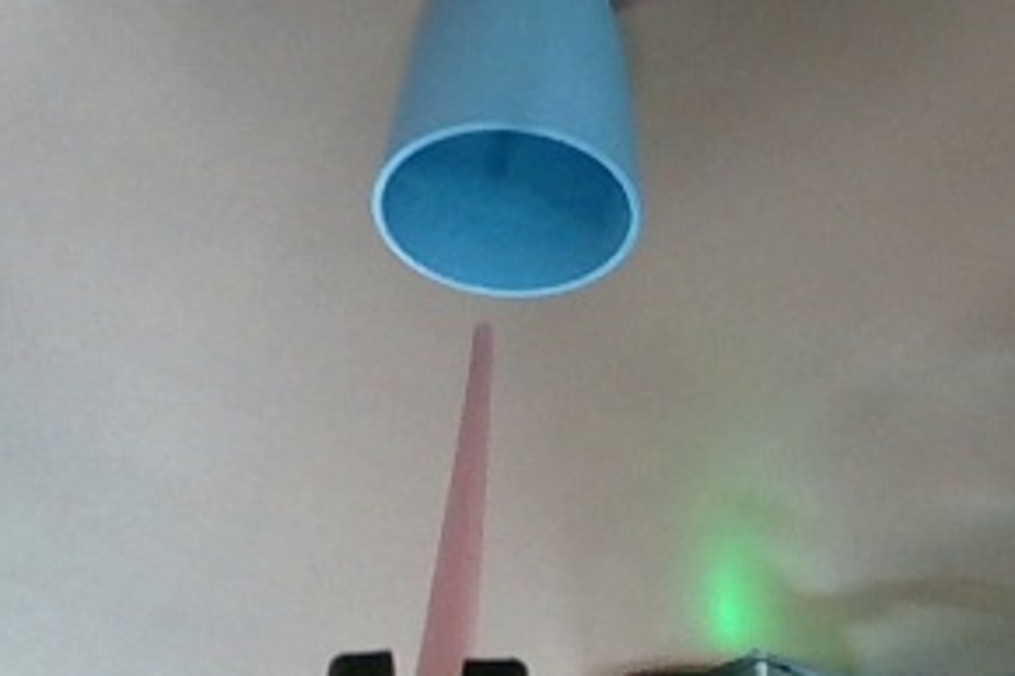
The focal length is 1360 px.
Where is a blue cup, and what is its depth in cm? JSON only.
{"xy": [505, 190], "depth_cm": 43.4}
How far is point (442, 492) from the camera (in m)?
0.73
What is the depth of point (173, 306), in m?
0.61
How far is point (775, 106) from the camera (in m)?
0.50
